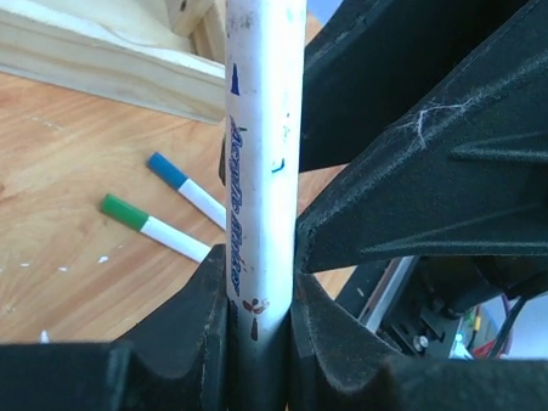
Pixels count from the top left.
Measured from the camera, pixel <28, 181> is 316 mm away.
Of the two, pixel <109, 105> and pixel <501, 248>, the farther is pixel <109, 105>.
Measured from the camera, pixel <22, 113> is 339 mm away.
